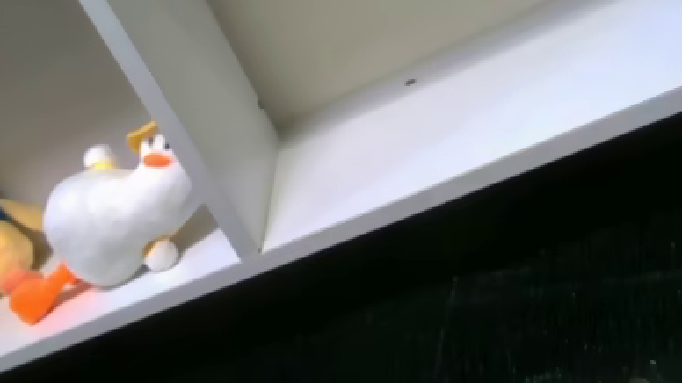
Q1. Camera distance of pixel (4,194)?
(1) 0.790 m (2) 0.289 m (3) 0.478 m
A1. (3) 0.478 m

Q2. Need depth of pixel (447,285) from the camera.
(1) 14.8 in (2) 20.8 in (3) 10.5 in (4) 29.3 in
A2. (1) 14.8 in

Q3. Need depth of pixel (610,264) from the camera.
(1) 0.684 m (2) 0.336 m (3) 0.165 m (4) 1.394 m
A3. (2) 0.336 m

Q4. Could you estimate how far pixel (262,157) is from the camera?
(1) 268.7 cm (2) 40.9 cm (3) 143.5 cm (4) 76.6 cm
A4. (2) 40.9 cm

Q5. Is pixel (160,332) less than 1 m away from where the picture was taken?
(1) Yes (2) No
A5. (1) Yes

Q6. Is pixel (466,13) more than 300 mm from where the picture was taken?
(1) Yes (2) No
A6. (1) Yes

